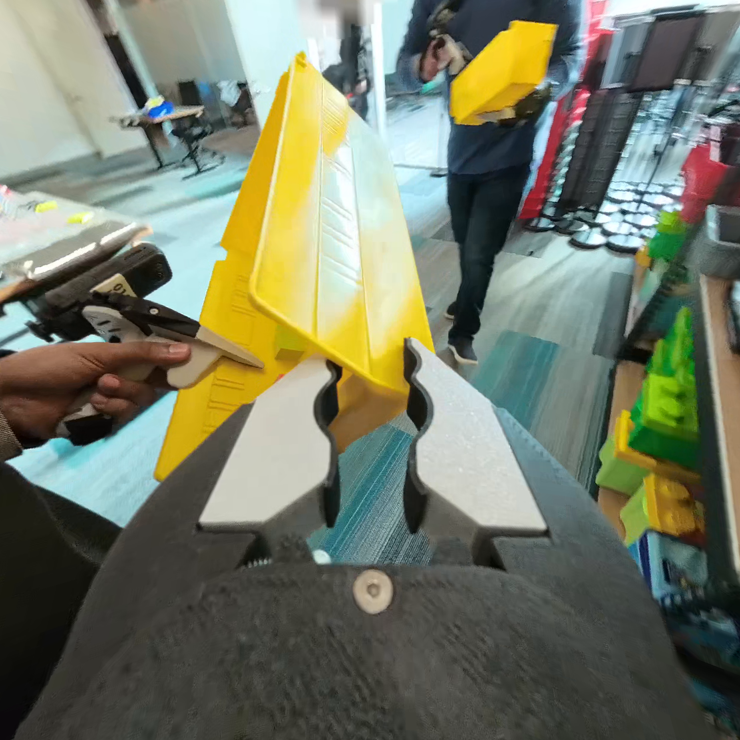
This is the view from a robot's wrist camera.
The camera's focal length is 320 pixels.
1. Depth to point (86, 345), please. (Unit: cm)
27.0 cm.
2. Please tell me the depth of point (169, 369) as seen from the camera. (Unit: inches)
11.4 in.
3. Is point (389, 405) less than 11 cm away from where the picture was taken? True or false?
False.
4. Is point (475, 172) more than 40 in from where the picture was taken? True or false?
True.
